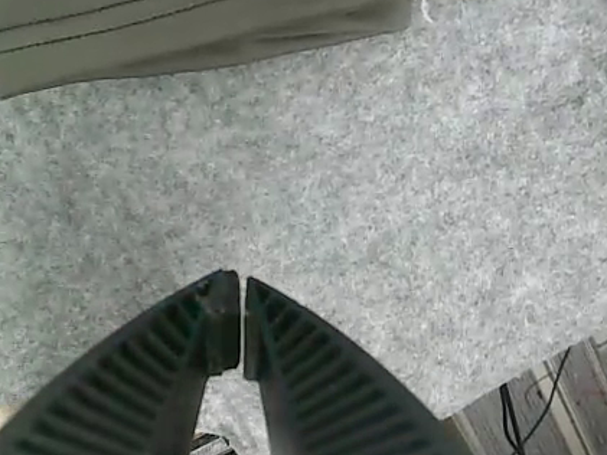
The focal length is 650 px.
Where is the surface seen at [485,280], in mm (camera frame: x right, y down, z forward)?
(75, 22, 273)

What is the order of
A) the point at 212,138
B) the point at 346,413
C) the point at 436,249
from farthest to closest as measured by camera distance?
1. the point at 436,249
2. the point at 212,138
3. the point at 346,413

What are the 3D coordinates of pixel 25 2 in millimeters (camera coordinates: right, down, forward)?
(-83, -67, 189)

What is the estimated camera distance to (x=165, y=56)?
203 millimetres

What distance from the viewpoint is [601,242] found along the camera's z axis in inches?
10.79

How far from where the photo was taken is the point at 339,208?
25.5 centimetres

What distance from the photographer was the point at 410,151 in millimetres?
252

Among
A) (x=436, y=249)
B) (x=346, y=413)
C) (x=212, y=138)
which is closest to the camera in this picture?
(x=346, y=413)

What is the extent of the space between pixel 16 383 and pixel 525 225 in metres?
0.213

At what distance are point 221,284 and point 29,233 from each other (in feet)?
0.465

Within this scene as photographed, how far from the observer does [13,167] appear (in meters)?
0.235

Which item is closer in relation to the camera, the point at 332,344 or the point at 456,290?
the point at 332,344

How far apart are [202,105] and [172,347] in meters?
0.139

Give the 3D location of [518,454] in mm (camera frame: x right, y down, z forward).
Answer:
(381, 402, 1198)

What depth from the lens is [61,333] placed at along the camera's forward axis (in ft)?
0.841

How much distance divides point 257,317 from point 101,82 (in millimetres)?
142

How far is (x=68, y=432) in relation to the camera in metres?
0.087

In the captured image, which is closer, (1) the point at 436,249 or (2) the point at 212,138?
(2) the point at 212,138

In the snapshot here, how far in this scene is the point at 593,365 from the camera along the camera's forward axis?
1153mm

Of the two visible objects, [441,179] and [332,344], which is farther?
[441,179]

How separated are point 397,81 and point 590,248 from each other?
10.9cm

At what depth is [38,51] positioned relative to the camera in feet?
0.628

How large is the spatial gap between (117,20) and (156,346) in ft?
0.404
